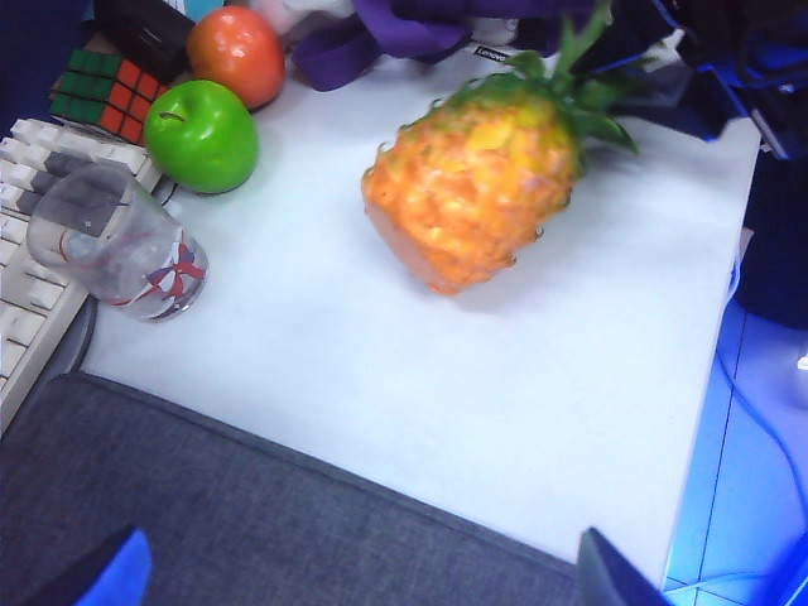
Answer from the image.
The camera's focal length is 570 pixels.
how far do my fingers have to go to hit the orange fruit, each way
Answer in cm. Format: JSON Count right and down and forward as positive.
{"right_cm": -13.1, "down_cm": -3.4, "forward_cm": 41.2}
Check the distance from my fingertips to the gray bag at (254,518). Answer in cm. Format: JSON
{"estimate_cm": 24.7}
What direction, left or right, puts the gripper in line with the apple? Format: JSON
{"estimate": "left"}
